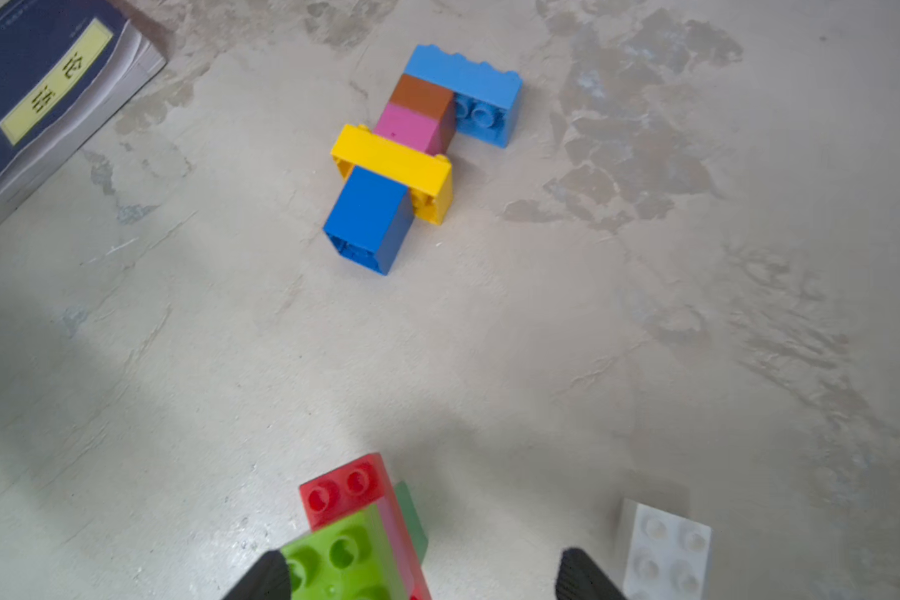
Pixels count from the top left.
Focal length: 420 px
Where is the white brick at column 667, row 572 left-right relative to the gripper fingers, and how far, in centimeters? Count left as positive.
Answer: -10.7
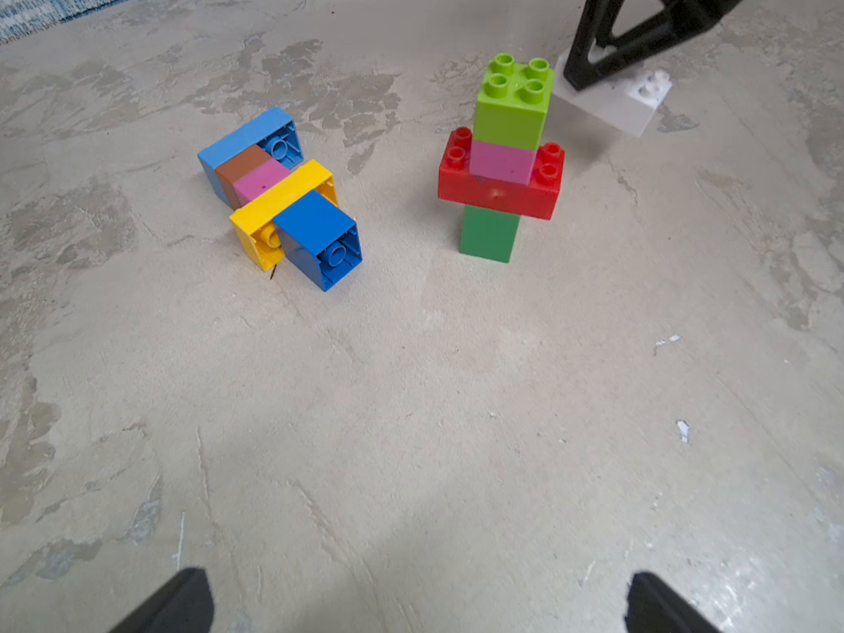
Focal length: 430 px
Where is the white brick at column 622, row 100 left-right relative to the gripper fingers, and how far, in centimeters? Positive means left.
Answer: -12.1
